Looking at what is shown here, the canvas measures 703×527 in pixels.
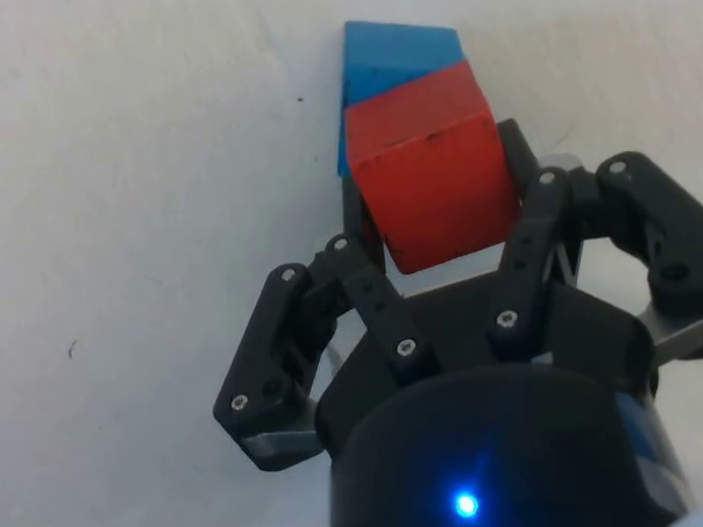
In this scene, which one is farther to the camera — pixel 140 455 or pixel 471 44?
pixel 140 455

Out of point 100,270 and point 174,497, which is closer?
point 100,270

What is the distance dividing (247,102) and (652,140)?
194 millimetres

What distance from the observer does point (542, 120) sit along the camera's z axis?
13.26 inches

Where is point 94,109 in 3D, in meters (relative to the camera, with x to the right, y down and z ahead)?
(-0.120, -0.072, 0.335)

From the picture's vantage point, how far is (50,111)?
0.335 meters

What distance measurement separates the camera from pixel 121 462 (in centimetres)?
49.0

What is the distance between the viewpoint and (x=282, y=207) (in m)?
0.366

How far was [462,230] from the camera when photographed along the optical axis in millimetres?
223

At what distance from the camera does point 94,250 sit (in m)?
0.383

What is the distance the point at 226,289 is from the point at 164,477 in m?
0.180

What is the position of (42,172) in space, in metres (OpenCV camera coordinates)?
(-0.153, -0.045, 0.355)

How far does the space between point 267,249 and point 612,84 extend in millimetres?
189

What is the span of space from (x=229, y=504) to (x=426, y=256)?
0.359 metres

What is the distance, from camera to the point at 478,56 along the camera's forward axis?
319 millimetres

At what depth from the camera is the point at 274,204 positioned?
36.5 cm

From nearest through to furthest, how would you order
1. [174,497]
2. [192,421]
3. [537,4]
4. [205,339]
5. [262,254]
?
1. [537,4]
2. [262,254]
3. [205,339]
4. [192,421]
5. [174,497]
